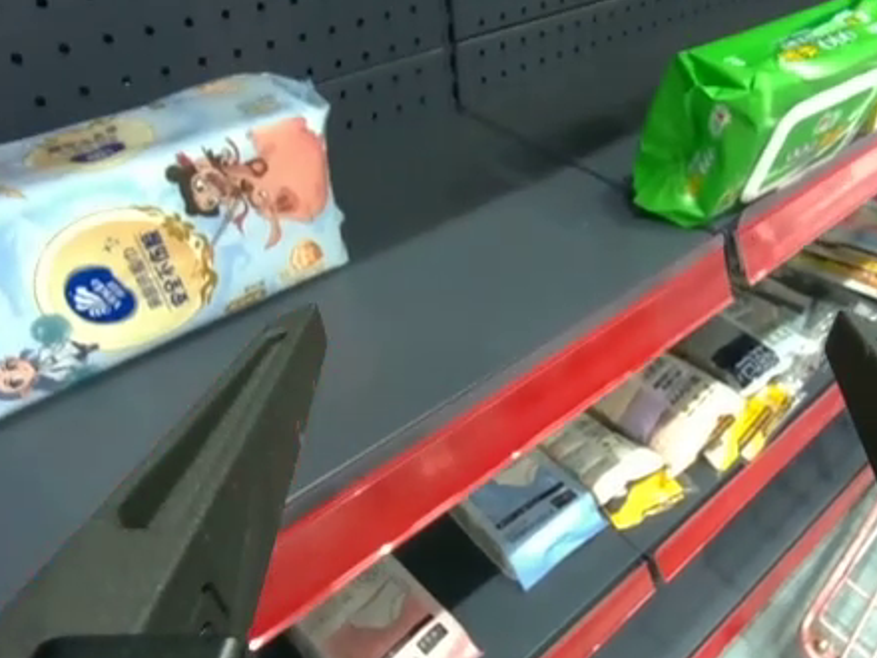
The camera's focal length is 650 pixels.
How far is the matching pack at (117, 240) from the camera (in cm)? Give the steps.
Actual span ≈ 12.2 cm
Edge pixels: (86, 122), (146, 349)
Span in pixels = √((146 − 86)² + (349 − 122)²) = 235 px
Depth = focal length × actual span ÷ span in pixels = 650 × 12.2 ÷ 235 = 33.7 cm
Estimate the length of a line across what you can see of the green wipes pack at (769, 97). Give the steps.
Actual span ≈ 10.4 cm
Edge pixels: (738, 35), (807, 170)
Span in pixels = √((807 − 738)² + (170 − 35)²) = 152 px
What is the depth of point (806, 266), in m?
1.066
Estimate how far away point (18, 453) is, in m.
0.327
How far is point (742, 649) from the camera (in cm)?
115.1
